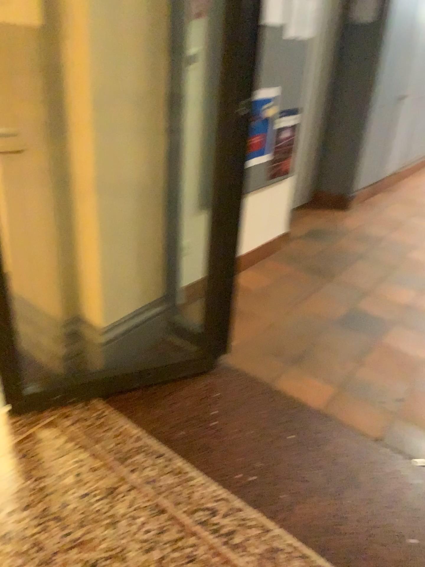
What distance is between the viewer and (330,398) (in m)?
2.08

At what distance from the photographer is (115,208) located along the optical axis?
6.24 feet

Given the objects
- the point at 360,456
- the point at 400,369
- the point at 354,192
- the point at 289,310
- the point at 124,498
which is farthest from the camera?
the point at 354,192

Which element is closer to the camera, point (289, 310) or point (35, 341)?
point (35, 341)

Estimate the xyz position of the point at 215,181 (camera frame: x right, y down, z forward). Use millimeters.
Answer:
(12, -359, 1769)

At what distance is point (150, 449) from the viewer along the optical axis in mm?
1767

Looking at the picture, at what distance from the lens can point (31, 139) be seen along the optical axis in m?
1.83

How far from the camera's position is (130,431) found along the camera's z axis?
184 centimetres

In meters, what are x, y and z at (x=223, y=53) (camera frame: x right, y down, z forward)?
(0.04, -0.75, 1.58)

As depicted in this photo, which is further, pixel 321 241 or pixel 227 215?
pixel 321 241

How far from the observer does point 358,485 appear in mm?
1677

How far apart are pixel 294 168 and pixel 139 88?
1.83 m

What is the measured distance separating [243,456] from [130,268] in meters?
0.92

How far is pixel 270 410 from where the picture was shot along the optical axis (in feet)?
6.55

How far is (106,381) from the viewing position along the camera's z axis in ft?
6.48

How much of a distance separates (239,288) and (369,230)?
1.65 meters

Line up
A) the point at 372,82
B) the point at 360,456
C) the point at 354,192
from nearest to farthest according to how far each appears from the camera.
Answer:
the point at 360,456 < the point at 372,82 < the point at 354,192

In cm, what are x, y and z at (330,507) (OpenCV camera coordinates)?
(40, 77, 159)

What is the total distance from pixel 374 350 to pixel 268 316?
0.59 metres

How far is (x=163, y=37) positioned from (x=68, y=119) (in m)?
0.49

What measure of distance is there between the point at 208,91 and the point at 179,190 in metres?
0.36

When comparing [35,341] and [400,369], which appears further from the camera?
[400,369]

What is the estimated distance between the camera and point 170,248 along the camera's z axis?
2.21 metres
